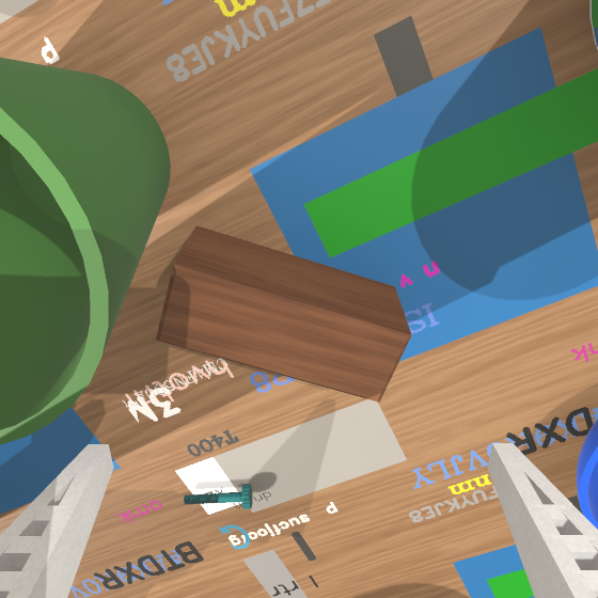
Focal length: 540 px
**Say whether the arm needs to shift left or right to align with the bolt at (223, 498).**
Left!

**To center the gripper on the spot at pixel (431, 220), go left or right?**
Should be right.

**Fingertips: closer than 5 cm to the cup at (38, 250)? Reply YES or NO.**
NO

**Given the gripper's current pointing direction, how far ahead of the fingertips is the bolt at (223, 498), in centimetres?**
The bolt at (223, 498): 7.2 cm.

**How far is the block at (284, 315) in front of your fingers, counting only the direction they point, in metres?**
0.045 m from the fingertips.

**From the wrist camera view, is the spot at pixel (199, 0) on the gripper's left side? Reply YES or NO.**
YES

